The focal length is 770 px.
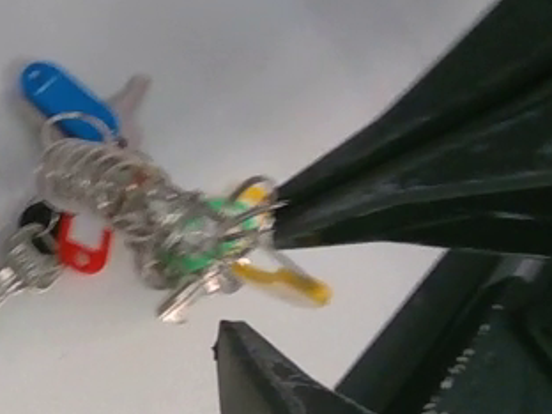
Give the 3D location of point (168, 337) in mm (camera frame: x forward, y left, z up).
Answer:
(310, 44, -53)

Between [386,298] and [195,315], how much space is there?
115mm

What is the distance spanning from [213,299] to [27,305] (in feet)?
0.28

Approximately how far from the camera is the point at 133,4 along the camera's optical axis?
374 millimetres

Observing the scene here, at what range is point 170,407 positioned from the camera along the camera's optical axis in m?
0.30

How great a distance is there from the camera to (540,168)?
155 millimetres

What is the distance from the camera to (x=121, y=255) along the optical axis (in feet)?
1.02

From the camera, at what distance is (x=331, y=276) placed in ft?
1.25

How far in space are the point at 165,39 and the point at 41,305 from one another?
0.16 metres

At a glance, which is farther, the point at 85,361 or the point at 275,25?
the point at 275,25

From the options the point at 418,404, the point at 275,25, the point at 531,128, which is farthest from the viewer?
the point at 275,25

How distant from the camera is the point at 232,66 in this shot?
39.7cm

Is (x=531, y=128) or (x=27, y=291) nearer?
(x=531, y=128)

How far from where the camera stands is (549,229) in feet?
0.65

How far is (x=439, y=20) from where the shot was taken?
530mm

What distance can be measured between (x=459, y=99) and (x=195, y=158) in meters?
0.21

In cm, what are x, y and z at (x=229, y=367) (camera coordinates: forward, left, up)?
(13.5, 0.9, -2.8)

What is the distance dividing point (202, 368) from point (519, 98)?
0.19 m

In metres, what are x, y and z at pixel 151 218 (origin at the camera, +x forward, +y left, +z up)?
(0.206, 0.034, -0.003)

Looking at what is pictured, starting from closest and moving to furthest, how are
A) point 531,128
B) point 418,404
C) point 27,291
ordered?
point 531,128
point 27,291
point 418,404

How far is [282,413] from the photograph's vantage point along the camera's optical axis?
0.10 metres

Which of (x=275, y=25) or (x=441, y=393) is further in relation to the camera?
(x=275, y=25)

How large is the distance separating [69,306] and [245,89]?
0.16 m
